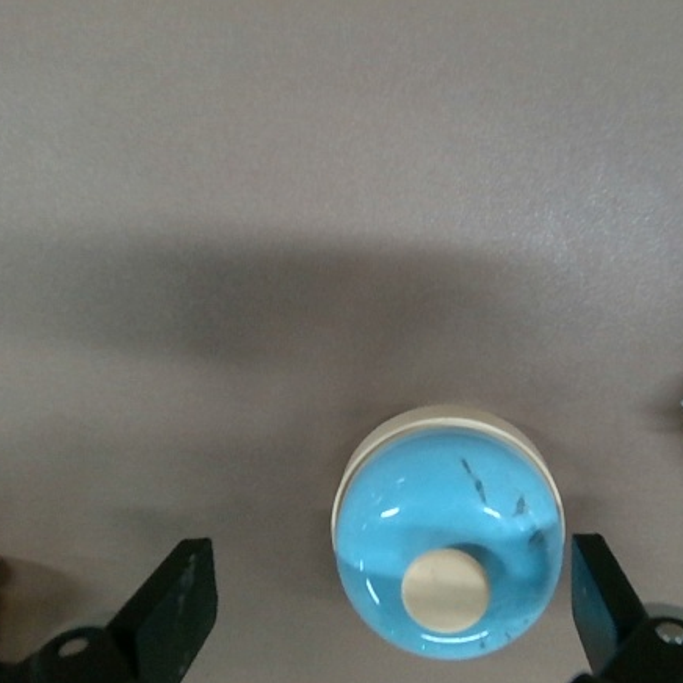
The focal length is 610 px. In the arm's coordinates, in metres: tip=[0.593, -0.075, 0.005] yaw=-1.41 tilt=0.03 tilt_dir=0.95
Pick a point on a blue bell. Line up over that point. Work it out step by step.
Blue bell: at (448, 556)
Where the gripper would land: (392, 547)
Gap right in the picture ≈ 0.015 m
Gap up in the picture ≈ 0.010 m
Picture right, in the arm's axes = (cos(yaw), sin(yaw)) = (cos(-1.41), sin(-1.41)) = (0.160, -0.987)
Picture up, in the arm's axes = (-sin(yaw), cos(yaw)) = (0.987, 0.160)
Move = gap right × picture right + gap up × picture up = 0.015 × (0.160, -0.987) + 0.010 × (0.987, 0.160) = (0.012, -0.013) m
Target = tip + move = (0.593, -0.075) + (0.012, -0.013) = (0.605, -0.088) m
Distance to move = √(0.012² + (-0.013)²) = 0.018 m
Already lined up (within 0.02 m)? 0.018 < 0.02, so yes
